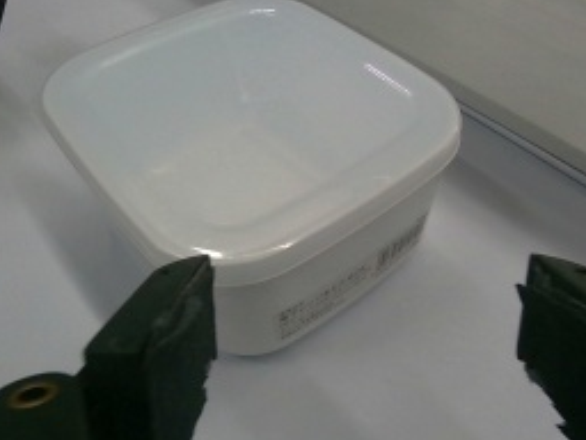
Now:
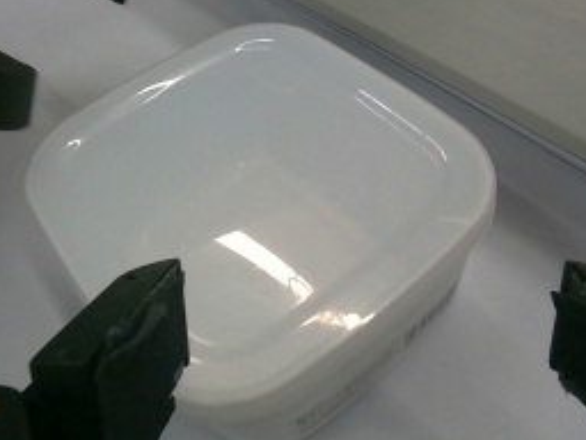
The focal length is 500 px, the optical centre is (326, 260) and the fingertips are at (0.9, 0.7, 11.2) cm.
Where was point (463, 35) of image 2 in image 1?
[434, 39]
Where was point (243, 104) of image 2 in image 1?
[246, 54]
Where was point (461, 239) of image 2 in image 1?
[432, 158]
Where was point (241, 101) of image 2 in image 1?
[244, 52]
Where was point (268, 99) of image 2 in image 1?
[269, 52]
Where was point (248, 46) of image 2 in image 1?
[252, 13]
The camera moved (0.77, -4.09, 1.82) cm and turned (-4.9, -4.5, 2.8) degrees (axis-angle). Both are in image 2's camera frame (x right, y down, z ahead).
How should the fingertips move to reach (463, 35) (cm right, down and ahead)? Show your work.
Same point in image 1: (434, 39)
Lens distortion: small
Corrected for the turn = (434, 39) rotated by (4.9, 4.5, -2.8) degrees = (469, -26)
Disparity in y = -26 − 35 = -61 px
Pixels from centre = -26 − 260 = -286 px
Depth = (focal length × move down − pixels from centre × move ahead) / disparity = (500 × (-4.09) − (-286) × 1.82) / (-61) = (-2045 − (-520.52)) / (-61) = -1524.48 / (-61) = 25.0 cm
Right of the camera = (x − centre x) × depth / focal length = (463 − 326) × 25.0 / 500 = 6.8 cm
Down from the camera = (y − centre y) × depth / focal length = (35 − 260) × 25.0 / 500 = -11.2 cm
From the fingertips = (right, down, depth) − fingertips = (6.8, -11.2, 25.0) − (0.9, 0.7, 11.2) = (5.9, -11.9, 13.8) cm
Between the fingers? no
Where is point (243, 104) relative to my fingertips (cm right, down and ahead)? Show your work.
Same point in image 1: (246, 54)
Lens distortion: small
Corrected for the turn = (246, 54) rotated by (4.9, 4.5, -2.8) degrees = (272, 8)
Disparity in y = 8 − 104 = -96 px
Pixels from centre = 8 − 260 = -252 px
Depth = (focal length × move down − pixels from centre × move ahead) / disparity = (500 × (-4.09) − (-252) × 1.82) / (-96) = (-2045 − (-458.64)) / (-96) = -1586.36 / (-96) = 16.5 cm
Right of the camera = (x − centre x) × depth / focal length = (243 − 326) × 16.5 / 500 = -2.7 cm
Down from the camera = (y − centre y) × depth / focal length = (104 − 260) × 16.5 / 500 = -5.1 cm
From the fingertips = (right, down, depth) − fingertips = (-2.7, -5.1, 16.5) − (0.9, 0.7, 11.2) = (-3.6, -5.8, 5.3) cm
Between the fingers? no
